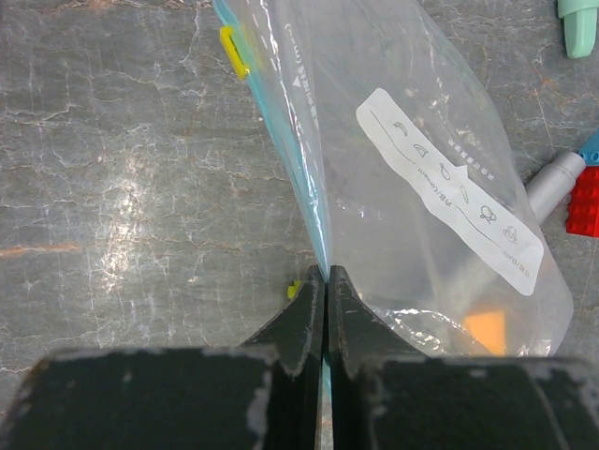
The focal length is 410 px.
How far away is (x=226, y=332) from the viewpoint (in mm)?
322

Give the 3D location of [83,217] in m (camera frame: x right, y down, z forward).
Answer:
(-0.150, -0.005, 0.295)

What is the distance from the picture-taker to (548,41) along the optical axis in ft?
1.119

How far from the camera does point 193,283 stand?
1.028 ft

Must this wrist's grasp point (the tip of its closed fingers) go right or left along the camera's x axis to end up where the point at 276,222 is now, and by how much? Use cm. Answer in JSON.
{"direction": "left", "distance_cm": 2.8}

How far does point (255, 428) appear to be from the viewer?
3.2 centimetres

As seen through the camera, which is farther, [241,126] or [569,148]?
[569,148]

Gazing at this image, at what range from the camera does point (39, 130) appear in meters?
0.284

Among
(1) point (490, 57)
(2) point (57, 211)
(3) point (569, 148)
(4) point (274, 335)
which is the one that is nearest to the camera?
(4) point (274, 335)

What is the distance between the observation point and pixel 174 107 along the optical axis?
0.973 feet

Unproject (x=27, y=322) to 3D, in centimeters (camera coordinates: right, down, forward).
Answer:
(-18.9, 6.9, 29.7)

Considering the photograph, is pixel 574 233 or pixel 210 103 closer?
pixel 210 103

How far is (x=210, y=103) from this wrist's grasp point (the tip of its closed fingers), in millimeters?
200

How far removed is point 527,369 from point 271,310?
303mm

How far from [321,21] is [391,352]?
28.2 centimetres

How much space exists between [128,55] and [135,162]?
73mm

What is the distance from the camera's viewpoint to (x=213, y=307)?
318 mm

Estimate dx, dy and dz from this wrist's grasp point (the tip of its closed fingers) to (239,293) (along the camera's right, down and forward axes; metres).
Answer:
(-0.057, 0.035, 0.171)

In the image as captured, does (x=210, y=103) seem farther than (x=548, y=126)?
No

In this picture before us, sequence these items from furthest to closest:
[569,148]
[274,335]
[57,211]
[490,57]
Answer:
[569,148] > [490,57] > [57,211] > [274,335]

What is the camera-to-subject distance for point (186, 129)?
0.984ft

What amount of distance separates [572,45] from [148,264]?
392mm

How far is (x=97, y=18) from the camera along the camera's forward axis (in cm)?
28.2

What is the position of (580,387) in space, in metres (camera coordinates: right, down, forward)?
(0.022, 0.013, 0.030)

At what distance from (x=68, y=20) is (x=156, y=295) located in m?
0.196

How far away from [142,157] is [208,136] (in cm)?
4.8

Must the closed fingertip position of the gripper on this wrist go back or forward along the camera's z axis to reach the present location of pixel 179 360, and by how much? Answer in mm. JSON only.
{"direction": "back", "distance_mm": 115}
